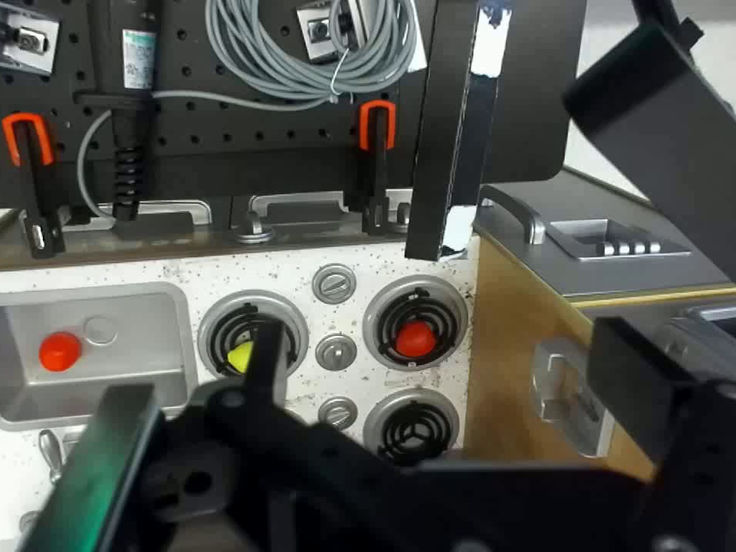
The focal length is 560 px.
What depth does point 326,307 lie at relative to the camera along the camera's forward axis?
680 mm

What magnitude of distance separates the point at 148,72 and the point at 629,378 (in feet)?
1.26

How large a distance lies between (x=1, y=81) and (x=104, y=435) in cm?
41.7

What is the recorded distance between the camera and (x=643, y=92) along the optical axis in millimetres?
173

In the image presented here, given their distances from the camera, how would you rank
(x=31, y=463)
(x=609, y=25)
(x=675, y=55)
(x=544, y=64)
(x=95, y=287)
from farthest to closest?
(x=609, y=25)
(x=31, y=463)
(x=95, y=287)
(x=544, y=64)
(x=675, y=55)

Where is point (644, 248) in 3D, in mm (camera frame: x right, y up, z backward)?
(301, 30, -628)

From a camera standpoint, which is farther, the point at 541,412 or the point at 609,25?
the point at 609,25

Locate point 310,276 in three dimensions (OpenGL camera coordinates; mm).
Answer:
(-68, 0, -661)

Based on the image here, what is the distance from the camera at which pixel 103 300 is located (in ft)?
2.30

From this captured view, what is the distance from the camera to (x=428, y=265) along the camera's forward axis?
2.236 ft

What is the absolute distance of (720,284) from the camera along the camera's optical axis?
1.801 ft

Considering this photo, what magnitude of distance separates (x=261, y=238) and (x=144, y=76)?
28.3 centimetres

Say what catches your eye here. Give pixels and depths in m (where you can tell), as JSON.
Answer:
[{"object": "sink", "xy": [134, 340], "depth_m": 0.730}, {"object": "lemon", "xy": [238, 356]}]

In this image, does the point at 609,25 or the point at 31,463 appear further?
the point at 609,25

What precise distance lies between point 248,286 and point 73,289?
19.5 centimetres

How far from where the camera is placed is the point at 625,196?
2.748 feet

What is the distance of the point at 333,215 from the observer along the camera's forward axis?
73.4 cm

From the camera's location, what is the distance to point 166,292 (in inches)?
25.17
